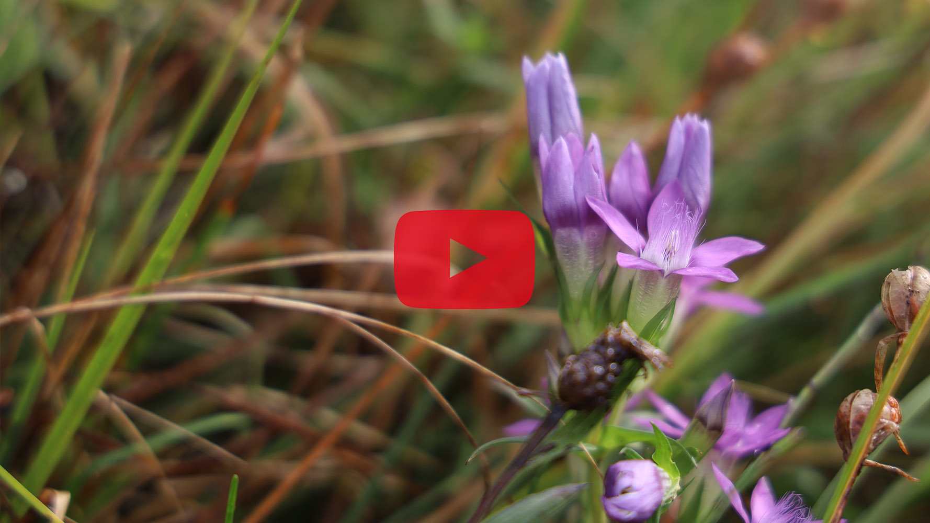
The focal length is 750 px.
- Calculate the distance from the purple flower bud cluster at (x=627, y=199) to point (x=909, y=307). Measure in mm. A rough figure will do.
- 34 millimeters.
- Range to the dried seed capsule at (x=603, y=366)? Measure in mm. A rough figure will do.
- 82 millimeters.
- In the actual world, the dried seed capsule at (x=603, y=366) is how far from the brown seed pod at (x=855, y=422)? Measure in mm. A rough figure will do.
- 30 millimeters.
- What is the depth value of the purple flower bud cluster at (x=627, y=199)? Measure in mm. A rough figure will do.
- 98 millimeters.
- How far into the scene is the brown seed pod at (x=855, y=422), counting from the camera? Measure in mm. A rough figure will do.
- 85 millimeters.
